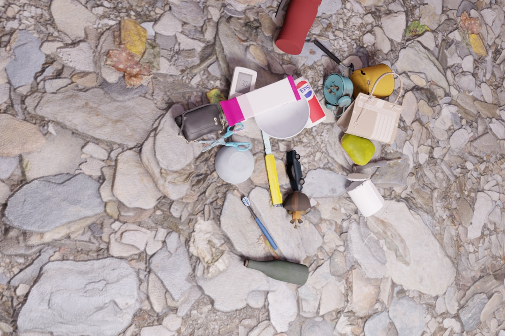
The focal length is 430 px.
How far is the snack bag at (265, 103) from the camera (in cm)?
109.3
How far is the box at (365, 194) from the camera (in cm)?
123.8
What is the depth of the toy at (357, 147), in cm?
125.7
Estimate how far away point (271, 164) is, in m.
1.145
